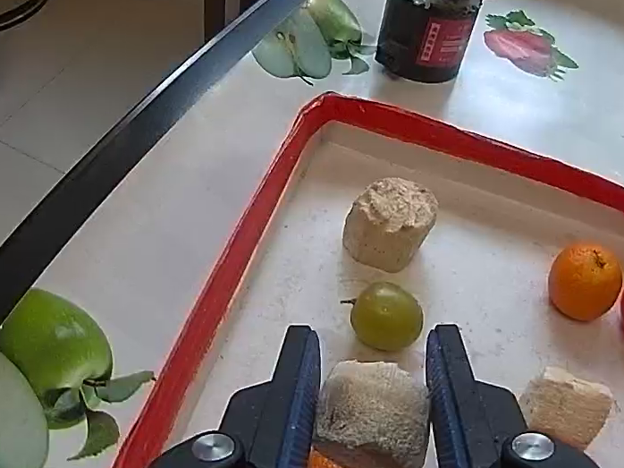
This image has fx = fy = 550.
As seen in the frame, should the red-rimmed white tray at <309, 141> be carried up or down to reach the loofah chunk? down
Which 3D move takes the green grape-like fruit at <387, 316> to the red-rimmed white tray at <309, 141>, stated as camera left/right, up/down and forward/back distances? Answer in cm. 3.6 cm left, 7.1 cm up, 6.5 cm forward
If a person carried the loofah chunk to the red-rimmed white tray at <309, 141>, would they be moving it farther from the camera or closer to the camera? farther
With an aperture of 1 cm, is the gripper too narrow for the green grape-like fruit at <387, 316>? yes
